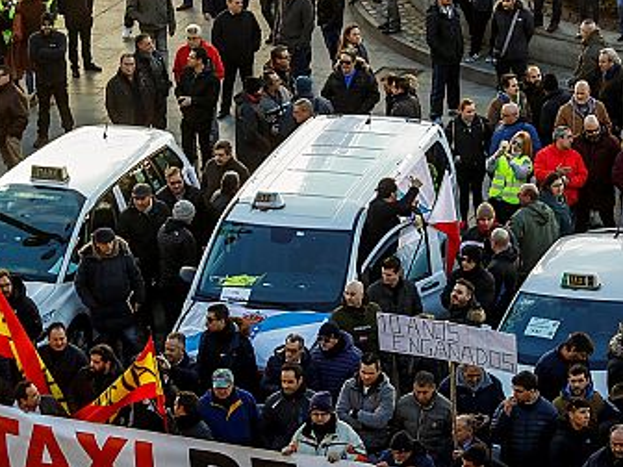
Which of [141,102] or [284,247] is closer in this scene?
[284,247]

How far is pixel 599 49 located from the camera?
76.3 feet

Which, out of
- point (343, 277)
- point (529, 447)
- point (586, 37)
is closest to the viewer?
point (529, 447)

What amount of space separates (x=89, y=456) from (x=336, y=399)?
6.99 feet

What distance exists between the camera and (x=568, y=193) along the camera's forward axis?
21.0 metres

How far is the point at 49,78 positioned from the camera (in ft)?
81.9

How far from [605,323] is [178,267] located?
3.99 m

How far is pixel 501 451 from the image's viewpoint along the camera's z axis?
51.8ft

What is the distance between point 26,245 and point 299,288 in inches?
102

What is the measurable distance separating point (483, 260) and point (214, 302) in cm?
225

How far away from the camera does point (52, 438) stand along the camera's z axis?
1578 cm

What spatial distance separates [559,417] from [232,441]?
2333 mm

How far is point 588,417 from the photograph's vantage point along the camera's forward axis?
15274 millimetres

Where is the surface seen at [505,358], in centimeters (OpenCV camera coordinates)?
(129, 84, 1528)

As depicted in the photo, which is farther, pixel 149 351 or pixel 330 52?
pixel 330 52

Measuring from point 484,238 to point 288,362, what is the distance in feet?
11.5

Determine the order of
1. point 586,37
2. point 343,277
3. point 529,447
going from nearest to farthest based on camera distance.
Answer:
1. point 529,447
2. point 343,277
3. point 586,37

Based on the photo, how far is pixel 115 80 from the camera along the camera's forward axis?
24.0 m

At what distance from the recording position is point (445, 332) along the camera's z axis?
15452 mm

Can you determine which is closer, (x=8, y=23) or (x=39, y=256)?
(x=39, y=256)

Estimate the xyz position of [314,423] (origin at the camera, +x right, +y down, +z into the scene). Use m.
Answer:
(0.02, 1.28, 15.43)

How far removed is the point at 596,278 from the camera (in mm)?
18210

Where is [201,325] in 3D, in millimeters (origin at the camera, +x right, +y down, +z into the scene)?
(-891, 741, 18537)
